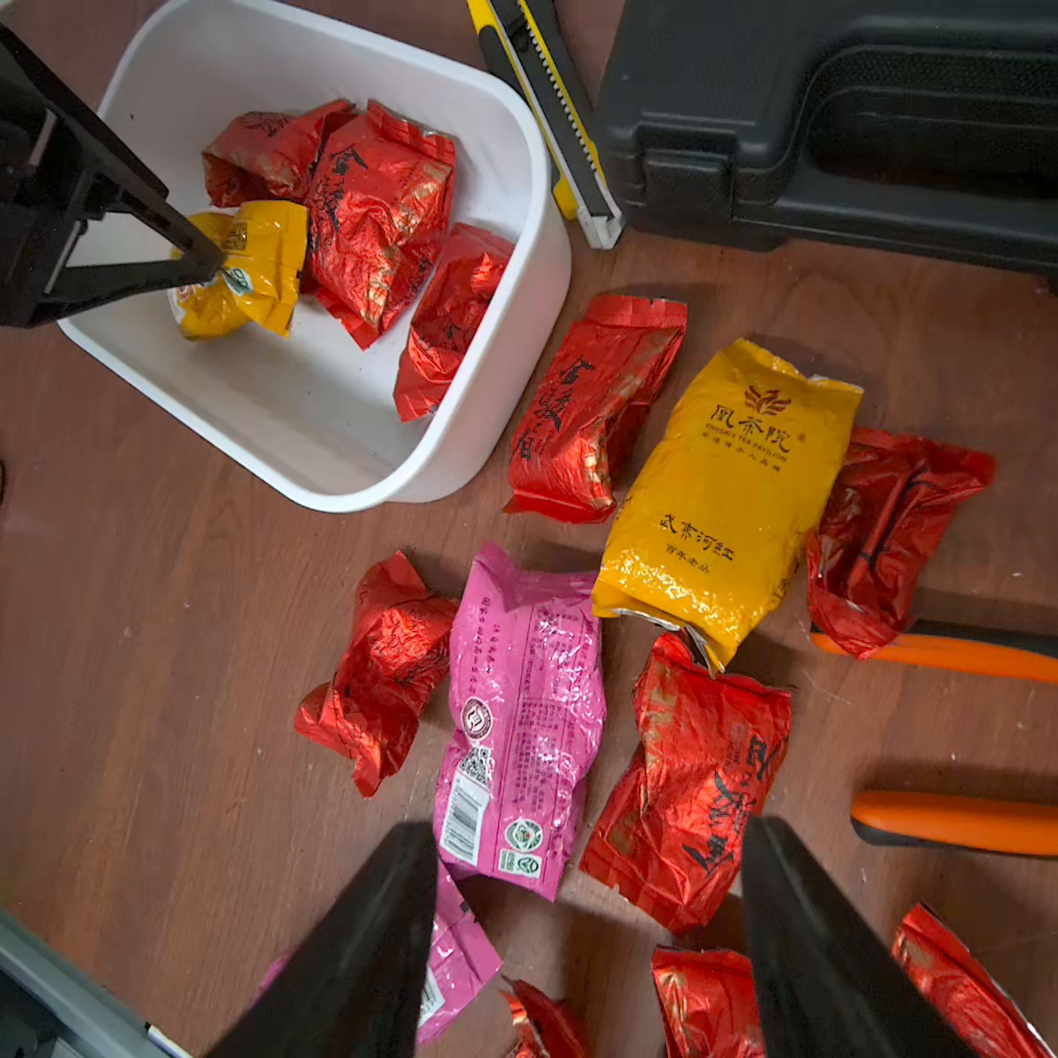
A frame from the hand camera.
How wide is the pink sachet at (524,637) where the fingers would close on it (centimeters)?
about 5.7 cm
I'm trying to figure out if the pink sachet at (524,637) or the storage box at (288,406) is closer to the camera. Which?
the pink sachet
